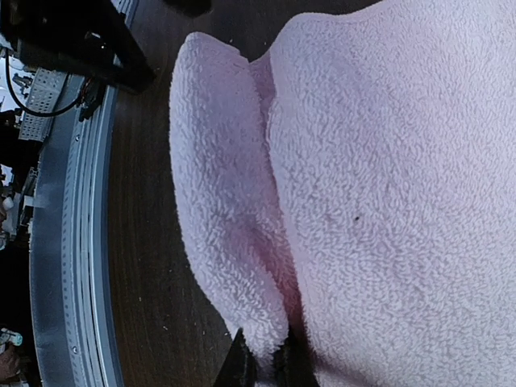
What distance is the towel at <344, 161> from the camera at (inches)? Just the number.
3.4
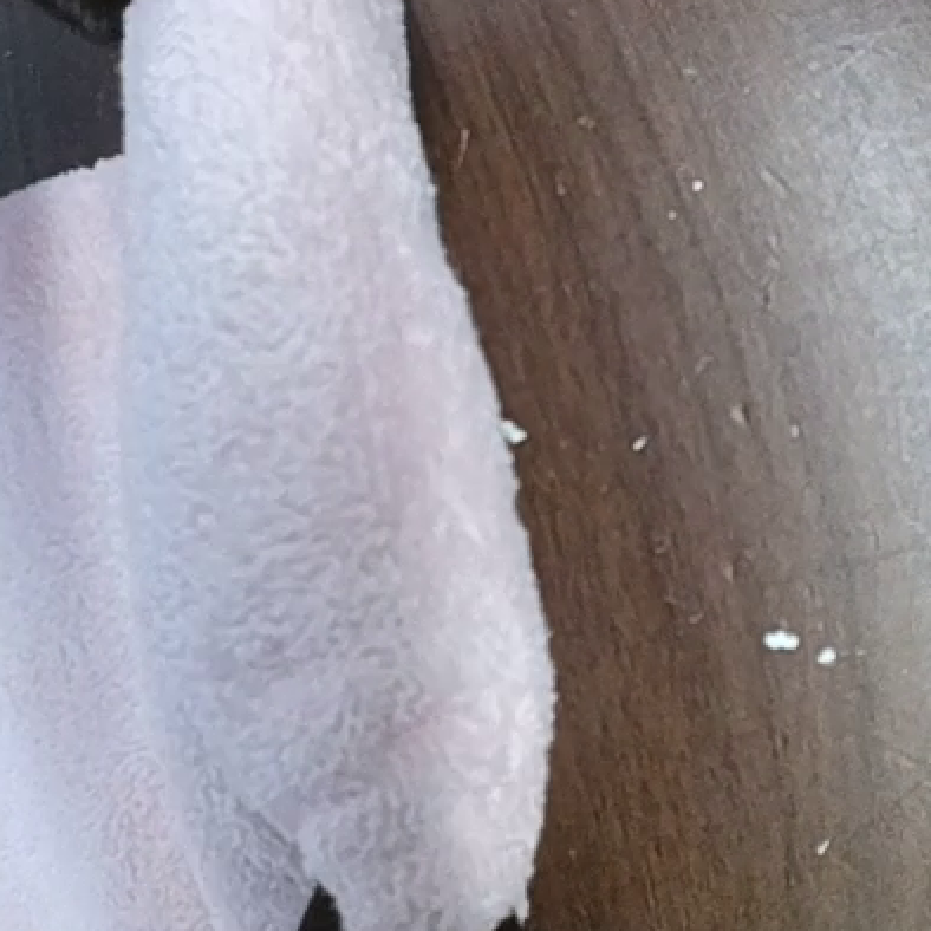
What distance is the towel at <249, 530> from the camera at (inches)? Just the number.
3.1
